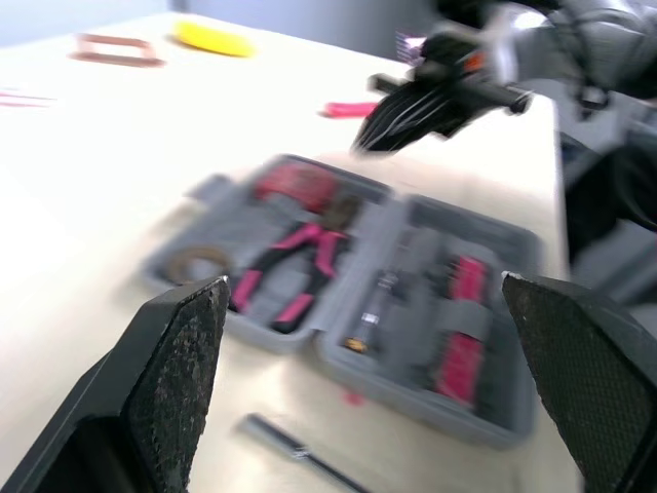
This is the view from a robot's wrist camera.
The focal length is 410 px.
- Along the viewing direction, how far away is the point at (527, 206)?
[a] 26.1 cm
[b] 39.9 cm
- b
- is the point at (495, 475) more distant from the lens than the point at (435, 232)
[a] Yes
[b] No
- b
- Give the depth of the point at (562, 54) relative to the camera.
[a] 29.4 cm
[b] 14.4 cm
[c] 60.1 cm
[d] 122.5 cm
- a
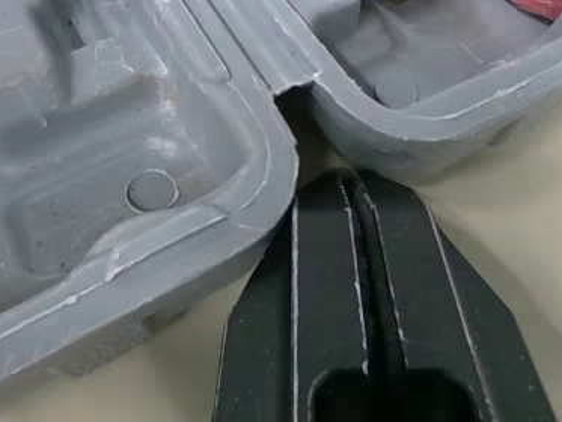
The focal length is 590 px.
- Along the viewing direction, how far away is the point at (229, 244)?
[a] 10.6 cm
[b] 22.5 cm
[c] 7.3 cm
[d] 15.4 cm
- c
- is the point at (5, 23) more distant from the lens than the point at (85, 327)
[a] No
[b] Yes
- b
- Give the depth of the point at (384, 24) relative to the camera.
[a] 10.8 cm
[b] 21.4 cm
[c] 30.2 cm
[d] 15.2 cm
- a
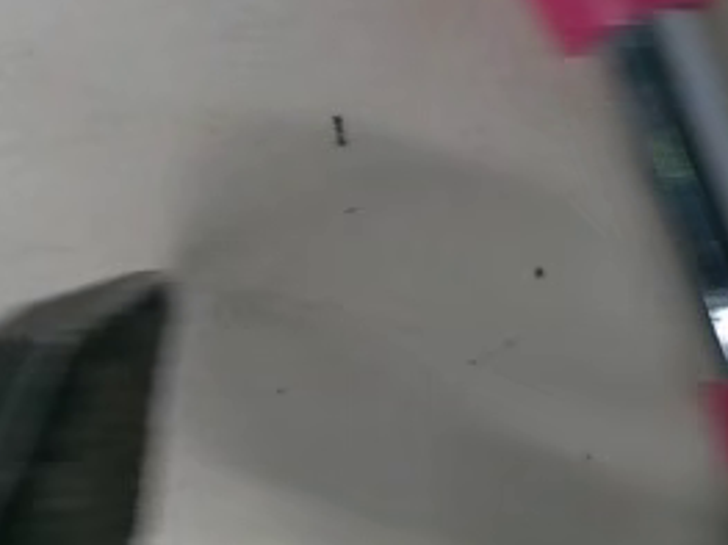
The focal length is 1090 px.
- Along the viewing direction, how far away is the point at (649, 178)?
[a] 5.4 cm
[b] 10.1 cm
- b
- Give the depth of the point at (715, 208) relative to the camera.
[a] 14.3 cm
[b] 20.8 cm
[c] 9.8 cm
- c
